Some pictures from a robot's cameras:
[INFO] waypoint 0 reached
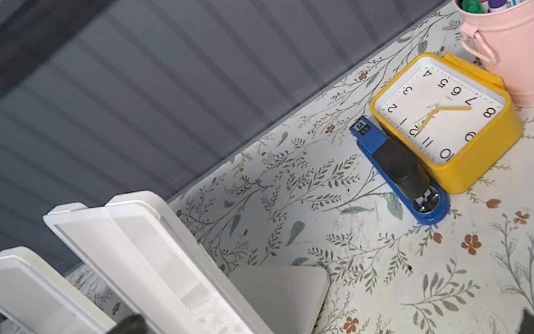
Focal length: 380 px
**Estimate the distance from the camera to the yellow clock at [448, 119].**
357 millimetres

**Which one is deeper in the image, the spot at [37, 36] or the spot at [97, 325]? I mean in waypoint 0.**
the spot at [37, 36]

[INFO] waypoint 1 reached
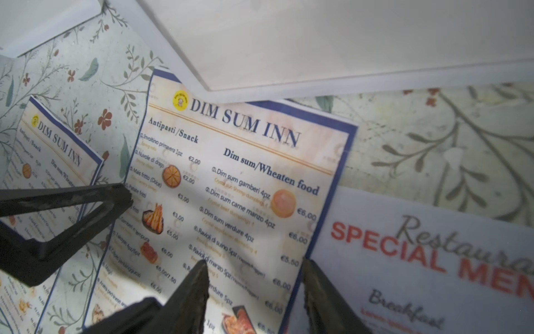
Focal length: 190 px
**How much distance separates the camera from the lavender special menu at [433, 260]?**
80 millimetres

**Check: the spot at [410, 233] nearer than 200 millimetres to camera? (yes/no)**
yes

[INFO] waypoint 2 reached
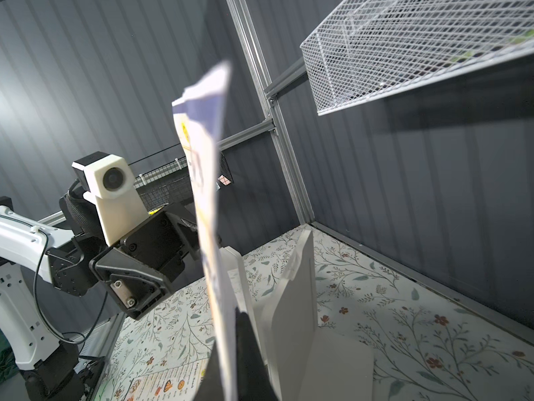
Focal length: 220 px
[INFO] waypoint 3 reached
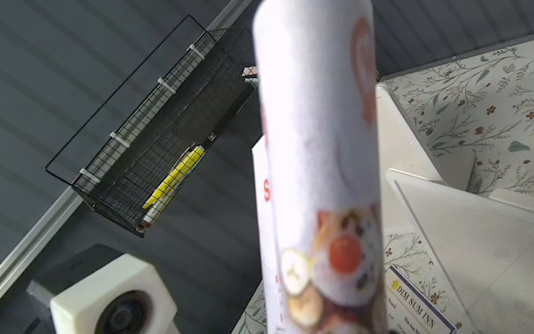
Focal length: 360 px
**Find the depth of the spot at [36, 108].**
682 millimetres

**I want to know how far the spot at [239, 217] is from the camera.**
815 millimetres

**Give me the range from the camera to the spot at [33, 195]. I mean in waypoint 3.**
683 millimetres

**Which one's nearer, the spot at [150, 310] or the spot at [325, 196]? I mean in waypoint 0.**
the spot at [150, 310]

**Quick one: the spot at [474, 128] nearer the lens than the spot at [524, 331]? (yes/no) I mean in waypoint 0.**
no

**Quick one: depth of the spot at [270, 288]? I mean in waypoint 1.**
102 millimetres

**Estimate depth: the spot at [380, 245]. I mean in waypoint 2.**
613 millimetres

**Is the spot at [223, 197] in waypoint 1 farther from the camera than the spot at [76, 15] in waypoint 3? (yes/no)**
no

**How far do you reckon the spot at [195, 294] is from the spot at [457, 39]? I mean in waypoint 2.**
732 millimetres

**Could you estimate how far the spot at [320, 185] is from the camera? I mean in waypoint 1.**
97 millimetres

